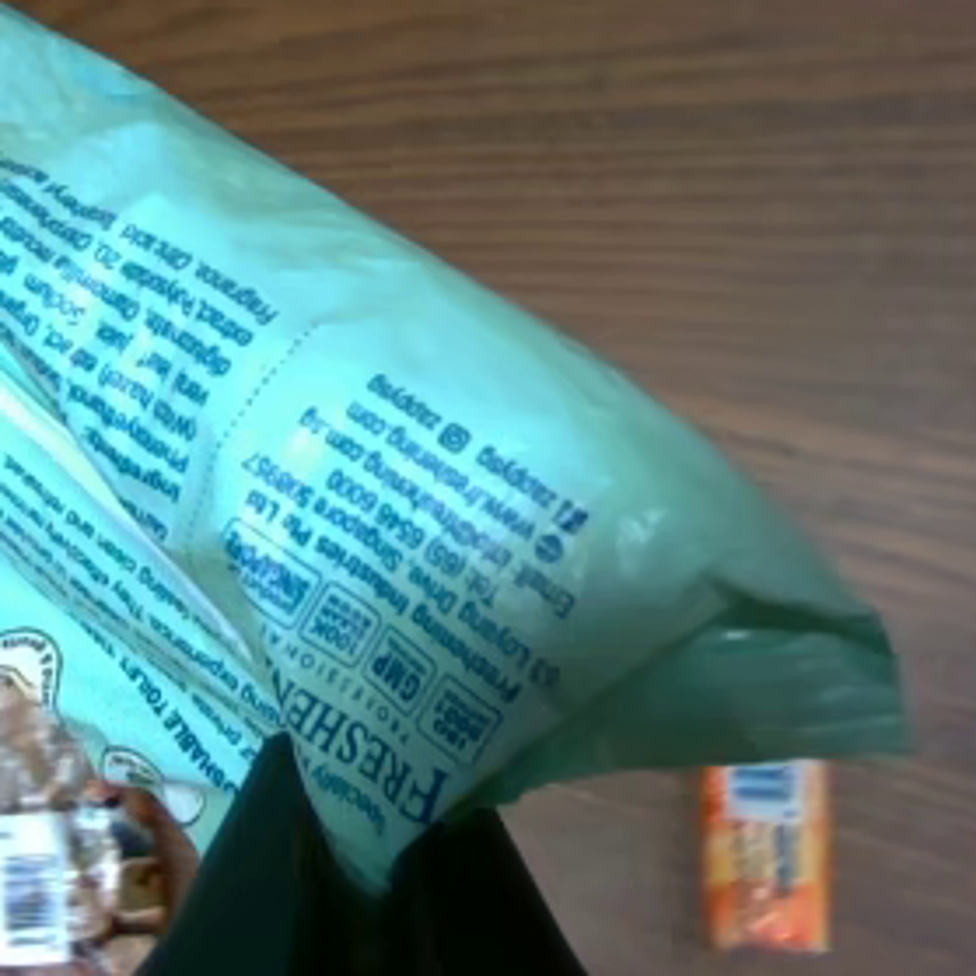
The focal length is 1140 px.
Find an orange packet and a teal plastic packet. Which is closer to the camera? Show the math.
Orange packet: at (760, 795), depth ~ 25.0 cm
Teal plastic packet: at (257, 488), depth ~ 8.1 cm
Depths: 8.1 < 25.0
Answer: teal plastic packet
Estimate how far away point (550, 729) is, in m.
0.08
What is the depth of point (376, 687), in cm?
7.8
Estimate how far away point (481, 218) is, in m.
0.36
